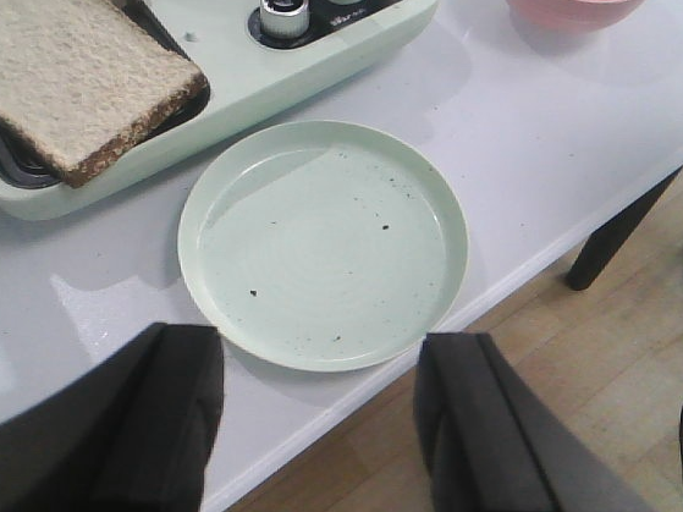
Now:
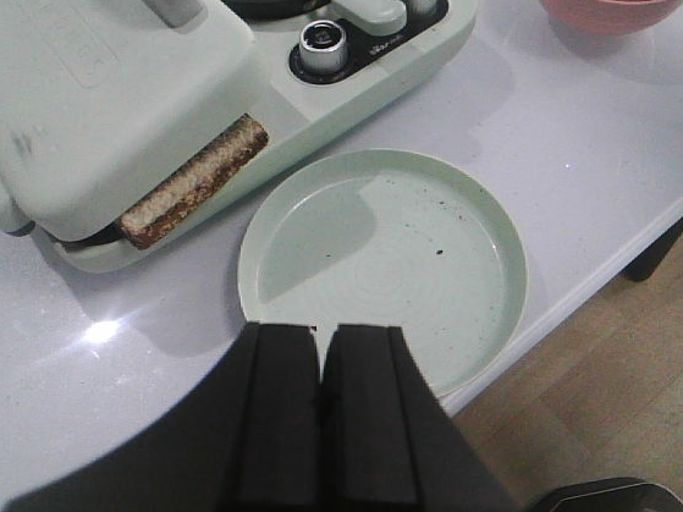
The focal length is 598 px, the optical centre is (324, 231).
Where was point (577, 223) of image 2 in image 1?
[520, 209]
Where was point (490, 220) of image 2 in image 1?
[437, 200]
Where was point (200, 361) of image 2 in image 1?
[132, 319]
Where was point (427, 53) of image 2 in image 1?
[388, 29]
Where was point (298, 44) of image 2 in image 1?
[259, 7]
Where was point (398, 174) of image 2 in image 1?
[351, 148]
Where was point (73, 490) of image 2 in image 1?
on the gripper
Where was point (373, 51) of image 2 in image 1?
[334, 22]
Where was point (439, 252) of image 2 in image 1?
[385, 227]
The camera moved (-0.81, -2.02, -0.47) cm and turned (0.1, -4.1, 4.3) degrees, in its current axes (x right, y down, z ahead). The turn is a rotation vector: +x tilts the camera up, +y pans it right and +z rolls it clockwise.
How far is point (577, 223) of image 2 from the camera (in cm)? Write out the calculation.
Same point in image 1: (520, 209)
Lens distortion: small
Corrected for the turn = (520, 209) rotated by (-0.1, 4.1, -4.3) degrees = (566, 193)
Disparity in y = 193 - 223 = -30 px
Pixels from centre = 193 - 231 = -38 px
Depth = (focal length * move down - pixels from centre * move ahead) / disparity = (598 * (-2.02) - (-38) * (-0.47)) / (-30) = (-1207.96 - 17.86) / (-30) = -1225.82 / (-30) = 40.9 cm
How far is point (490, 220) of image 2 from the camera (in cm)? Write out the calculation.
Same point in image 1: (437, 200)
Lens distortion: small
Corrected for the turn = (437, 200) rotated by (-0.1, 4.1, -4.3) degrees = (479, 190)
Disparity in y = 190 - 220 = -30 px
Pixels from centre = 190 - 231 = -41 px
Depth = (focal length * move down - pixels from centre * move ahead) / disparity = (598 * (-2.02) - (-41) * (-0.47)) / (-30) = (-1207.96 - 19.27) / (-30) = -1227.23 / (-30) = 40.9 cm
